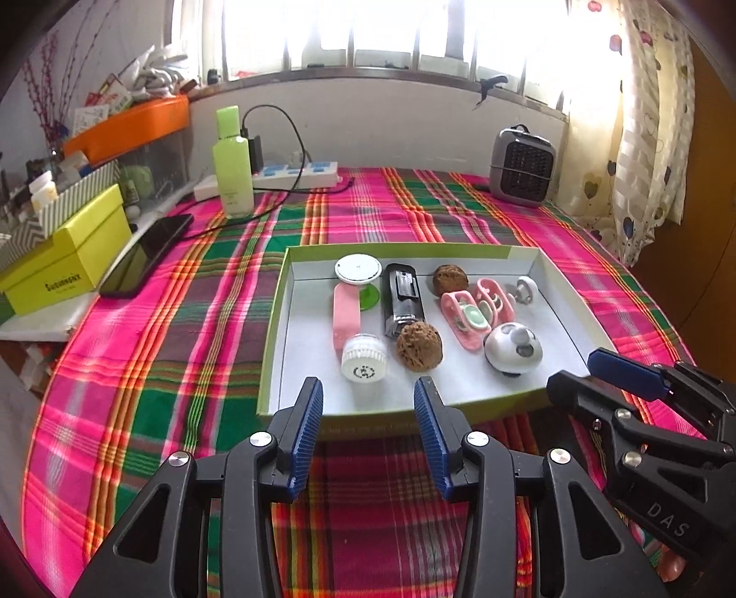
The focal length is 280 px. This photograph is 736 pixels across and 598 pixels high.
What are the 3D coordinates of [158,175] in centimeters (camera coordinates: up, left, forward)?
(27.4, 41.7, 39.9)

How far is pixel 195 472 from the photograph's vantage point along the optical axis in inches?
2.47

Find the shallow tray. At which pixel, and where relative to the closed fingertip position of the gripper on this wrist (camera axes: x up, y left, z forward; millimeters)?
(276, 331), offset (23, 57, 42)

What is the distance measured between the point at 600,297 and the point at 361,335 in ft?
0.938

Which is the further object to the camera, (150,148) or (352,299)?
(150,148)

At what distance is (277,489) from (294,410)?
0.109 ft

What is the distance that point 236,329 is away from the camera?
203 mm

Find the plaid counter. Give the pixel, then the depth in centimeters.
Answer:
[161, 345], 18.8 centimeters

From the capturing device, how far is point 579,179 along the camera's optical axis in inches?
20.73

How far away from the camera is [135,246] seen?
279 mm

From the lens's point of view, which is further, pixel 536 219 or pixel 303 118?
pixel 303 118

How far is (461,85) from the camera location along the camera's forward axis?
46.1cm

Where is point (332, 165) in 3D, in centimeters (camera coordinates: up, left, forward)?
(25.2, 6.1, 43.7)

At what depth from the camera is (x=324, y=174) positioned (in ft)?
1.337

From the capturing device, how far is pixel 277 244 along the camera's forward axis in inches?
11.32

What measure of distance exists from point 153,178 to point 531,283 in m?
0.632

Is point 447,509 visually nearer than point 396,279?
Yes

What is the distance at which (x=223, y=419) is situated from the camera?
15.1 centimetres

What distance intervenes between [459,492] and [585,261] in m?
0.395
